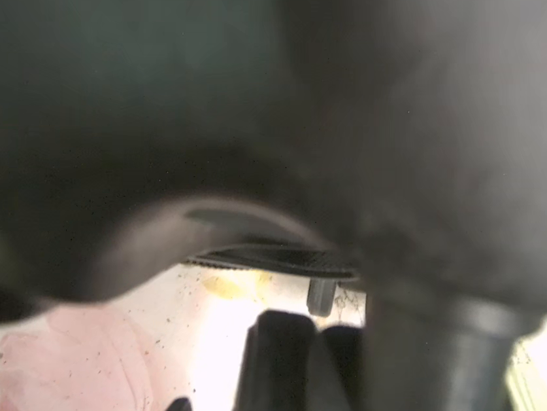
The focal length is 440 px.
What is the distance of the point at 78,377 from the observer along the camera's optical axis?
294mm

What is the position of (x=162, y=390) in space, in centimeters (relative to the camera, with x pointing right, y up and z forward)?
(-6.5, -10.4, 28.5)

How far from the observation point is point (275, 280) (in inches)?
10.32

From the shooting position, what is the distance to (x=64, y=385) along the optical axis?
29.7 cm

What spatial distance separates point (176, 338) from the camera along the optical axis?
0.28 metres

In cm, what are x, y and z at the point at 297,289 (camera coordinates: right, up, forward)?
(1.5, -4.5, 26.1)

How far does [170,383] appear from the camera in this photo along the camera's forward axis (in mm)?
284

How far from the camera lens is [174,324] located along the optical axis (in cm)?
27.7

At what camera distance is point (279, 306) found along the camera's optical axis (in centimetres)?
26.3

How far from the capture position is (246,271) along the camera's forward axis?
0.868 feet

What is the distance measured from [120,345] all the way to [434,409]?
0.27 meters

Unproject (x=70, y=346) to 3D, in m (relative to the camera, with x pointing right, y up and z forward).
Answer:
(-0.121, -0.079, 0.292)

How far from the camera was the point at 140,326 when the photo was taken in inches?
11.09
